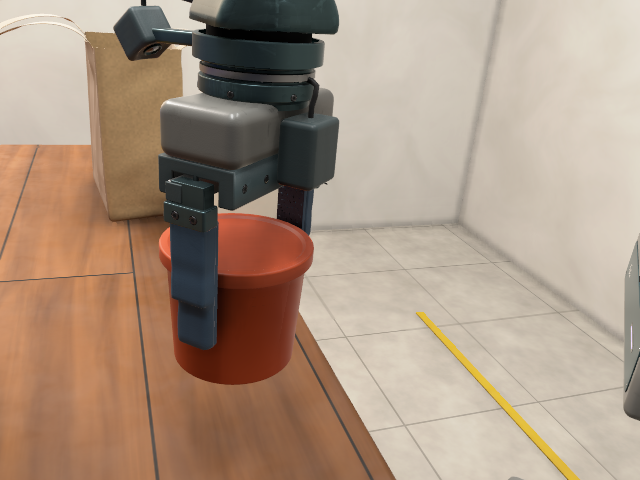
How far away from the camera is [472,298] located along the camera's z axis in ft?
7.71

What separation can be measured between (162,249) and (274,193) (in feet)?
1.29

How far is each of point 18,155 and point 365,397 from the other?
1140 millimetres

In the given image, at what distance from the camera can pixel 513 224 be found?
8.827ft

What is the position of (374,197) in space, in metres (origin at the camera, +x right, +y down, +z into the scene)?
(0.269, -0.210, 2.895)

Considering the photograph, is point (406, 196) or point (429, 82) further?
point (406, 196)

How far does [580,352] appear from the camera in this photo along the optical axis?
204.7 centimetres

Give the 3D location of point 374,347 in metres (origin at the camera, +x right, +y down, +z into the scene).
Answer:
(0.182, 0.360, 1.963)

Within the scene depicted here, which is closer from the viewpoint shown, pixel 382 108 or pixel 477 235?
pixel 382 108

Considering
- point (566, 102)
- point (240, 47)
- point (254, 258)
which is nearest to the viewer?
point (240, 47)

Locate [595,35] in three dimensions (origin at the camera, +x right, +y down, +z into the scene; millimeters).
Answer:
(1026, -761, 2185)

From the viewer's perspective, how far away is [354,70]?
2.60 m

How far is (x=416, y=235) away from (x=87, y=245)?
2.34 meters

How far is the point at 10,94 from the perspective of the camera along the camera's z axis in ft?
7.22

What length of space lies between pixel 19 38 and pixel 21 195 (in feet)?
5.29

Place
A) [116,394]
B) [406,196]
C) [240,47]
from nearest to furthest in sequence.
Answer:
[240,47] → [116,394] → [406,196]

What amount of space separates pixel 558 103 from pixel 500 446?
4.768 feet

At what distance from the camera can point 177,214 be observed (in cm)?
29.1

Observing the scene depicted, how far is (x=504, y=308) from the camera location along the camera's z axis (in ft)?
7.53

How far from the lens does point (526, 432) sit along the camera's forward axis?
163.0 centimetres

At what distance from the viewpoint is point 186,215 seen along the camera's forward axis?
289 mm

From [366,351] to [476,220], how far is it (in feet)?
4.25

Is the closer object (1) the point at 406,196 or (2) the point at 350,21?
(2) the point at 350,21
